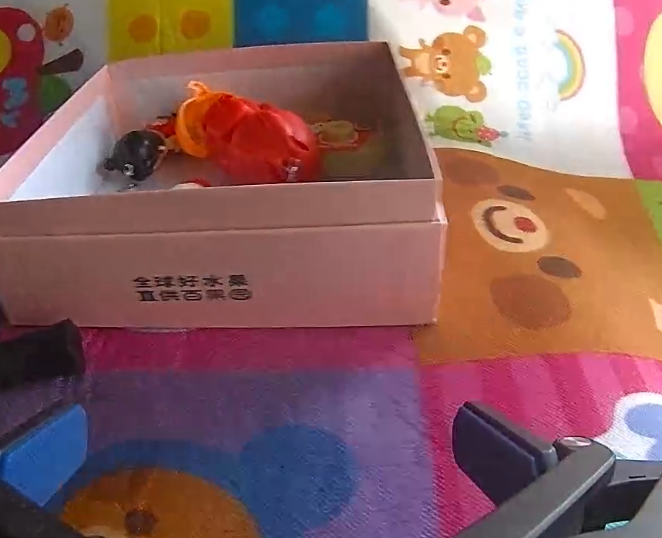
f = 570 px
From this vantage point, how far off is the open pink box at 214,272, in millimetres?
It's about 225 millimetres away.

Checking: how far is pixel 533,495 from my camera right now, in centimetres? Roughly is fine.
Looks like 8 centimetres.

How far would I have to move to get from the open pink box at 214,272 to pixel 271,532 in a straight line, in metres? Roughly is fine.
Looks like 0.10 metres.

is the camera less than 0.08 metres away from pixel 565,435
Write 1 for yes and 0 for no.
0

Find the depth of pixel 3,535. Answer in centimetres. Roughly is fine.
Roughly 6 centimetres.

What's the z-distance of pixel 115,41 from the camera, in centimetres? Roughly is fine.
39 centimetres from the camera.

